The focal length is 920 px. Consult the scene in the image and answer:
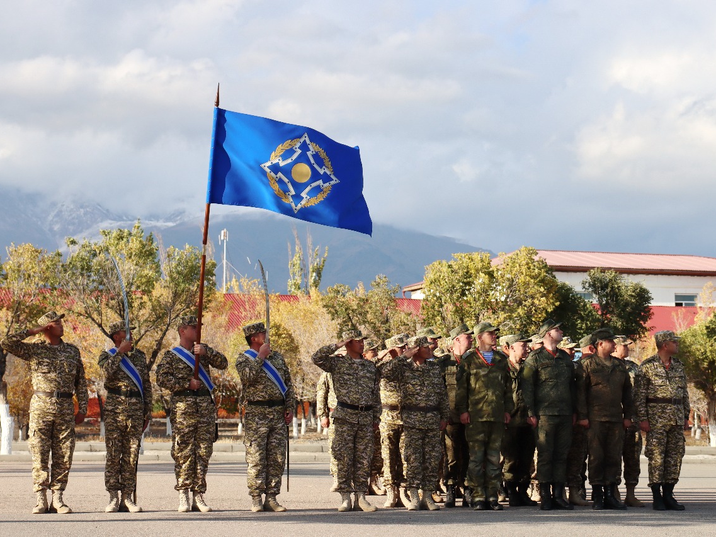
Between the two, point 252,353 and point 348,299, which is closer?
point 252,353

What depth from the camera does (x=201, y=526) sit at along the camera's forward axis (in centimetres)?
898

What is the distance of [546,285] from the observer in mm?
34916

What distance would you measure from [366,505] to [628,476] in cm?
358

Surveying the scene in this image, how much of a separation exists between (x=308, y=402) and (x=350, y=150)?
35.0 metres

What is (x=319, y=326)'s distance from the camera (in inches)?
1542

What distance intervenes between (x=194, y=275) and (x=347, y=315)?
5891mm

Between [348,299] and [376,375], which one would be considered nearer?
[376,375]

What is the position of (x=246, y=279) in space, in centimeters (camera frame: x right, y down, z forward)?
(-637, 65, 5264)

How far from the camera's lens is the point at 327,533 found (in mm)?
8653

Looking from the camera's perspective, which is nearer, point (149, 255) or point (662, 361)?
point (662, 361)

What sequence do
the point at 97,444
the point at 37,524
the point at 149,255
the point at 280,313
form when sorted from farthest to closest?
the point at 280,313 > the point at 149,255 > the point at 97,444 > the point at 37,524

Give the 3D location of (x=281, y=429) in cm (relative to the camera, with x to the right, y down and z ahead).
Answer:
(-87, 182, 1040)

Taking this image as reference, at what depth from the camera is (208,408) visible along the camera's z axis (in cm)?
1023

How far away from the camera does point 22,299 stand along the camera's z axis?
106 feet

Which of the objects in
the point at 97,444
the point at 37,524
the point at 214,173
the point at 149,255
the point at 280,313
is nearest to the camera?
the point at 37,524

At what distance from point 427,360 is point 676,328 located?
150 feet

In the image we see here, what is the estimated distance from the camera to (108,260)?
32.2 meters

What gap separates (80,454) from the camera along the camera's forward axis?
23053 millimetres

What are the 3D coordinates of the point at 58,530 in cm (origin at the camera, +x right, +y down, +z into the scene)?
(-278, 244, 859)

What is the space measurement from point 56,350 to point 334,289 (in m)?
25.3

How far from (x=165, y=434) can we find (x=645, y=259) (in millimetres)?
50685

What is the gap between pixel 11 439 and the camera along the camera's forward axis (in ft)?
82.8
